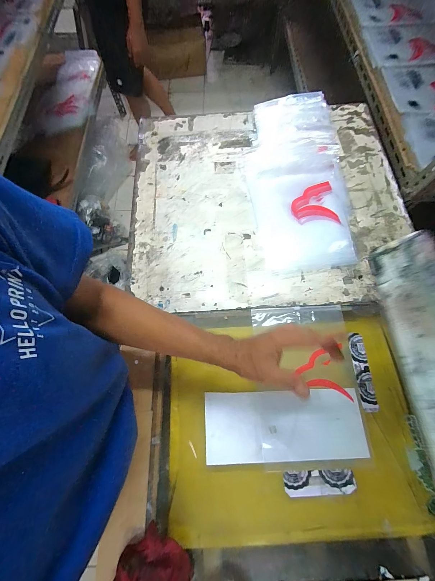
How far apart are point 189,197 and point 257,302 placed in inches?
13.49

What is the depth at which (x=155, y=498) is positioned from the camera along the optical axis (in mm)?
422

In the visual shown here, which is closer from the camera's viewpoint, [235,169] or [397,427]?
[397,427]

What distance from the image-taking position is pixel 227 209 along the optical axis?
62.4cm

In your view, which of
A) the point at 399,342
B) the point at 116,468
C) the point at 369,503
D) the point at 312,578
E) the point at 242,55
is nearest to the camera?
the point at 399,342

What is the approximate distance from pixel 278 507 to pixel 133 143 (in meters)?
2.04

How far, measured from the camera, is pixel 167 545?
0.38 meters

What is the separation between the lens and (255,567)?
0.39 metres

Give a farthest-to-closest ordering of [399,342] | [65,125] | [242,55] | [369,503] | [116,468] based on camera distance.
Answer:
1. [242,55]
2. [65,125]
3. [369,503]
4. [116,468]
5. [399,342]

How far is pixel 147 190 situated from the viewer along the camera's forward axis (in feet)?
2.14

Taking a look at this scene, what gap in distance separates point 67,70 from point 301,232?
68.90 inches

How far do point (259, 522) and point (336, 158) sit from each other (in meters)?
0.84

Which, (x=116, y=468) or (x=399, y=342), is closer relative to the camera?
(x=399, y=342)

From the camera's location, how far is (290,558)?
399 mm

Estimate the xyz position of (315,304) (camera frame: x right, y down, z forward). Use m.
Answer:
(0.219, 0.031, 0.527)

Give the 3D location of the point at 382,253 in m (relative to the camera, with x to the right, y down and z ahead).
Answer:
(0.127, -0.028, 0.182)

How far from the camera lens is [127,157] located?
64.43 inches

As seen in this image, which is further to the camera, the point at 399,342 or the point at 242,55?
the point at 242,55

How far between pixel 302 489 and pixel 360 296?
394 mm

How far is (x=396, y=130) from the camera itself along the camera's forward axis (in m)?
0.64

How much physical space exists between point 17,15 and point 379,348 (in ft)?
5.98

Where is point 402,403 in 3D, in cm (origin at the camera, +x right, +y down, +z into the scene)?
(37.8, 23.1, 48.2)

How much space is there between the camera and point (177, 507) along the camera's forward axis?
1.479ft
